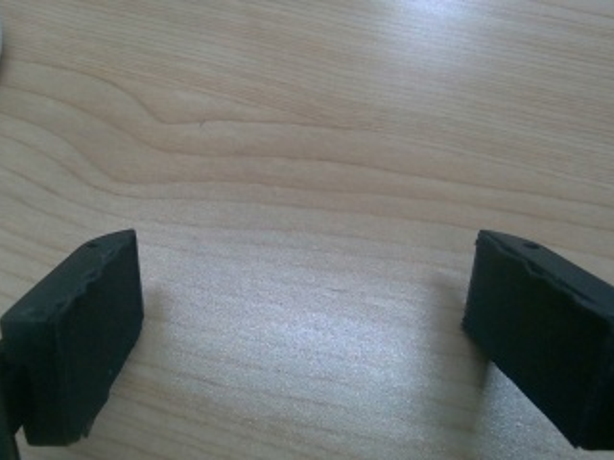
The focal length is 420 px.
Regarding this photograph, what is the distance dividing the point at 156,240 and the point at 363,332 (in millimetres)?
60

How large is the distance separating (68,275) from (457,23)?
160 mm

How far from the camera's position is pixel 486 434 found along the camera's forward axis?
0.10 meters

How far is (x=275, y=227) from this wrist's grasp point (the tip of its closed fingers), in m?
0.01

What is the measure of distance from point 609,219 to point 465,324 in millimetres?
56

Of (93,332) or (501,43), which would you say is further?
(501,43)

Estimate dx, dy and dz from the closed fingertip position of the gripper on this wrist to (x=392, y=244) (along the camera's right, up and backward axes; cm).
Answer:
(2.5, 0.2, -0.4)

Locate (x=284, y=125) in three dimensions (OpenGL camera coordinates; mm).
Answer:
(-7, 33, -133)

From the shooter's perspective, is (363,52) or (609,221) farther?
(363,52)

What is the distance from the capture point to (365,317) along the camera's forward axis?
106mm

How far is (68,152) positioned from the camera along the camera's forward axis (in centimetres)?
12.2

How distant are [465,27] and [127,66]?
4.91 inches

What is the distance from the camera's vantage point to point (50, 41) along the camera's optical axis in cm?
14.5

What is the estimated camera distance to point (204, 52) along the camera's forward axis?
147 millimetres

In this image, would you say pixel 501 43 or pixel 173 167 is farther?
pixel 501 43

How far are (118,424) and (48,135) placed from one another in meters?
0.09

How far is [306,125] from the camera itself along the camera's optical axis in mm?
134

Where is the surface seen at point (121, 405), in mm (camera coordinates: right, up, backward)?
(-42, -40, -91)

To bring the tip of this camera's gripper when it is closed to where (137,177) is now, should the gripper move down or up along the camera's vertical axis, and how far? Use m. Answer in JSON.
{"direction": "up", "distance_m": 0.022}

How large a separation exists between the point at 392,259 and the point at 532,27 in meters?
0.11

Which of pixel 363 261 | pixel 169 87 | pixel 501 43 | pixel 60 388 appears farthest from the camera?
pixel 501 43

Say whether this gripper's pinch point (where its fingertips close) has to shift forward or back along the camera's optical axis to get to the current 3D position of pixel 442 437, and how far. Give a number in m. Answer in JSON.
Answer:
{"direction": "back", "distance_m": 0.018}

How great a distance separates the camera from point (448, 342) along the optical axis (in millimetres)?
106

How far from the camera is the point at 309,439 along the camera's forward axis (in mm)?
92

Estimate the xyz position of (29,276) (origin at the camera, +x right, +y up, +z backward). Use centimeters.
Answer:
(-7.3, -1.2, -10.3)

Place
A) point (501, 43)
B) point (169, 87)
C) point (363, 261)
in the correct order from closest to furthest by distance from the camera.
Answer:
point (363, 261), point (169, 87), point (501, 43)

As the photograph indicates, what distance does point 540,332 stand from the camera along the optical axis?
75 millimetres
